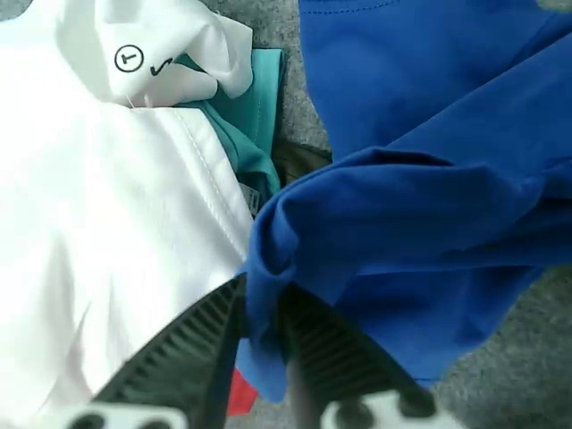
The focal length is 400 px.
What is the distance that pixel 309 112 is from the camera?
21.7cm

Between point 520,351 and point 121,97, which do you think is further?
point 520,351

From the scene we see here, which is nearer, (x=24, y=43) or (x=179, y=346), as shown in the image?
(x=179, y=346)

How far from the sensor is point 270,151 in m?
0.21

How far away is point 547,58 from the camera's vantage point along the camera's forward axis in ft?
0.55

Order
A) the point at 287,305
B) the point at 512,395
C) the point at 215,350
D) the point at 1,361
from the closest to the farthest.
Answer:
the point at 215,350
the point at 287,305
the point at 1,361
the point at 512,395

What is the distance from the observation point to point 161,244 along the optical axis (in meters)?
0.16

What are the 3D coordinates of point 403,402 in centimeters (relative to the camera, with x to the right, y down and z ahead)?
(2.2, 3.6, 7.7)

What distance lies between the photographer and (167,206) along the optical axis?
0.513 feet

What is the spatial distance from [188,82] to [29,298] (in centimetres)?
11.0

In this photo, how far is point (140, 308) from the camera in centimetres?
16.0

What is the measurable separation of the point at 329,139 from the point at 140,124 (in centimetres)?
9.8

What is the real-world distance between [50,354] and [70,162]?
0.07 metres

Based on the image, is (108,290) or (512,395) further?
(512,395)

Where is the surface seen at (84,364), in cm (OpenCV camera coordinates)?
(-7.9, 5.8, 15.9)

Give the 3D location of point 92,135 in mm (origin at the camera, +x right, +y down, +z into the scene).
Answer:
(-72, -30, 151)

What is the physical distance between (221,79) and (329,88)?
0.177 ft

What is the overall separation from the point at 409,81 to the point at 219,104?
0.10 meters

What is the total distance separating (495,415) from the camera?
19.8 centimetres

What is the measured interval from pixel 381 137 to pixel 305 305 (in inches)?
4.30

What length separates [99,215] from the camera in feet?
0.50

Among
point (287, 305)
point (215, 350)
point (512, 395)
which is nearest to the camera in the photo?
point (215, 350)

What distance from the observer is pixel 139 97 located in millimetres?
160
